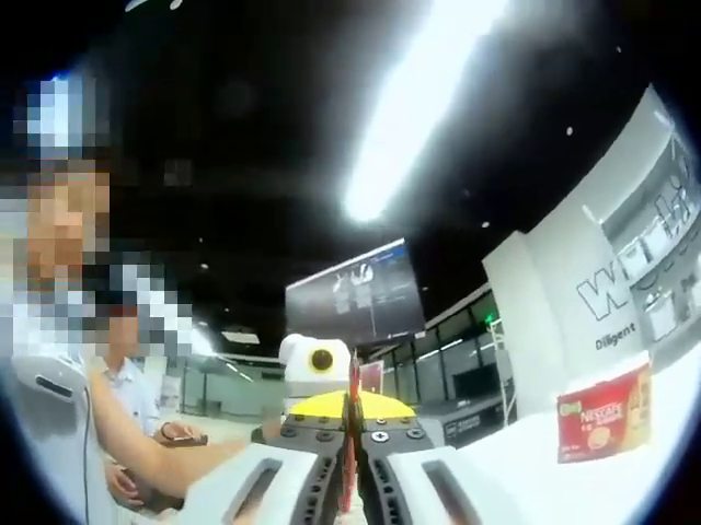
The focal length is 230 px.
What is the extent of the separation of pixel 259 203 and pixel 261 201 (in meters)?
0.041

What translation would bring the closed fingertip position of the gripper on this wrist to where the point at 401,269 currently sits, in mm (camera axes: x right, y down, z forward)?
(152, -102, 627)

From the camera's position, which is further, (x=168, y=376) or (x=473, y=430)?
(x=168, y=376)

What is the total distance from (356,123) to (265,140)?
75.5cm

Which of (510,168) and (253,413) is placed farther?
(253,413)

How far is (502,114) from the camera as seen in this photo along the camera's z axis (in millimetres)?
1247

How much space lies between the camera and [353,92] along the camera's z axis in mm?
1268

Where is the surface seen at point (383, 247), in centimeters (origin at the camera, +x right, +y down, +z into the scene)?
(11.4, -12.9, 82.0)

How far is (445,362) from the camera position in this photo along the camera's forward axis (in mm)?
3938

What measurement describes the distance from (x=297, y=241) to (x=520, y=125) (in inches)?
103.59

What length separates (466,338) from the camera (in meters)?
3.619

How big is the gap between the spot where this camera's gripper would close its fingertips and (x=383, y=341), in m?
0.601

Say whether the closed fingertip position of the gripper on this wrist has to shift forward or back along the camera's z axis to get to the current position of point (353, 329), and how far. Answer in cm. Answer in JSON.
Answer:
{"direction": "forward", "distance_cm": 65.8}

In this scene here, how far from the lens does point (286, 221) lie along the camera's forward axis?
7.478 feet

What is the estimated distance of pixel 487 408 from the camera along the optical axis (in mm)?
1854

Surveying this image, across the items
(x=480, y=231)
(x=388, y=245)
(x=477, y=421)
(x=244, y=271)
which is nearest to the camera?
(x=388, y=245)

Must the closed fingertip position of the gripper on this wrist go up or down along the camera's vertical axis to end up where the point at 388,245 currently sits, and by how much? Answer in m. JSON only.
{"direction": "up", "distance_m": 0.191}

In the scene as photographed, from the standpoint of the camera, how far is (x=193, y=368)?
4.289 metres

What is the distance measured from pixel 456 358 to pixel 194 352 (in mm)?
5764

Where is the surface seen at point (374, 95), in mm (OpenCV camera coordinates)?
(162, -1394, 1288)

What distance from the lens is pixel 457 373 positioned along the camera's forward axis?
3.601 m

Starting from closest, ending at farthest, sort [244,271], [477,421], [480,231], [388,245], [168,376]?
[388,245], [477,421], [480,231], [244,271], [168,376]

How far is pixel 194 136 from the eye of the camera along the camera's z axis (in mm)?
1361

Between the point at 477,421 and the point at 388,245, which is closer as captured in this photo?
the point at 388,245

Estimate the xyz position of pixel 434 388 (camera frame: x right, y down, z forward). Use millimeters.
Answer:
(1608, 2064, 4005)

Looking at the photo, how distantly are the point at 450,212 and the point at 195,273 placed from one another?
348.1 centimetres

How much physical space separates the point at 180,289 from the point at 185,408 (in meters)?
3.025
